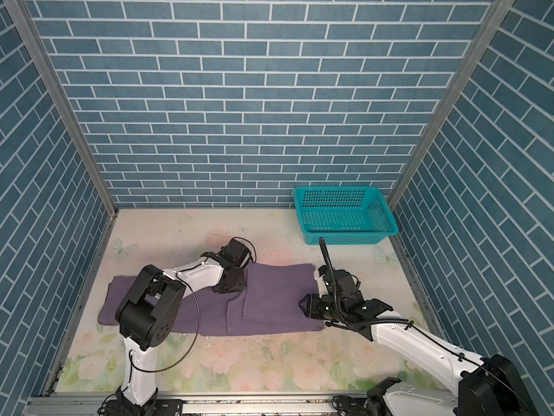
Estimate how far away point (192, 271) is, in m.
0.62
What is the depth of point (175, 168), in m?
1.11
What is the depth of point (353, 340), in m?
0.89
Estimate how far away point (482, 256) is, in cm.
78.8
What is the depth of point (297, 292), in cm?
94.3
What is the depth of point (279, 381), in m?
0.81
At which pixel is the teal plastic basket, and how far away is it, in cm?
(353, 214), 122.5 cm
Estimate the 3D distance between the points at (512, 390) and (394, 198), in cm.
89.7
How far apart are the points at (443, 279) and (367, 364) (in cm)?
38.5
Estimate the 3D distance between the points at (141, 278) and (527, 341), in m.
0.88
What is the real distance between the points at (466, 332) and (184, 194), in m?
1.07
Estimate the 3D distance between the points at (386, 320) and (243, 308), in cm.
44.7
